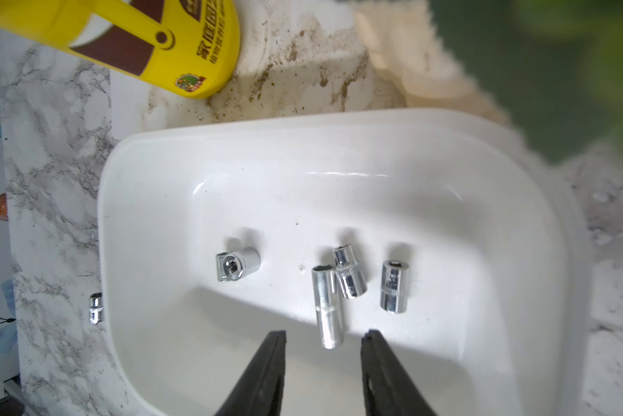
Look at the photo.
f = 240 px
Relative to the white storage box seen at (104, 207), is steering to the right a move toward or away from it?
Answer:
away from
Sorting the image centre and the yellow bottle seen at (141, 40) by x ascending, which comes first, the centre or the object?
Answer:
the object
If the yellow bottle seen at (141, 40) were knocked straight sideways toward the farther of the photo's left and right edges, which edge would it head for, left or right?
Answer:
right
